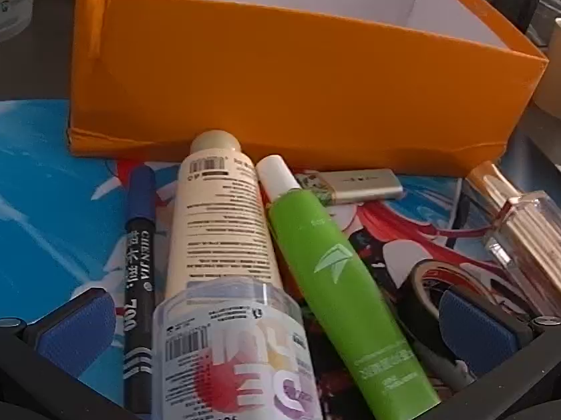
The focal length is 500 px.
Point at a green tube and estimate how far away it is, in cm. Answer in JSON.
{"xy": [345, 298], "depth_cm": 21.4}
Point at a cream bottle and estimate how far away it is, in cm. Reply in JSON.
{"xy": [218, 218], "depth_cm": 22.6}
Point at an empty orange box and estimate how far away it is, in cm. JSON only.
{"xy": [298, 85], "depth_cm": 26.6}
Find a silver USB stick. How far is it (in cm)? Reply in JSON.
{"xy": [362, 186], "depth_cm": 29.5}
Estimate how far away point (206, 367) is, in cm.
14.9
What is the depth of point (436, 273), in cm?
24.0
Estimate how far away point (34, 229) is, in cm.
22.9
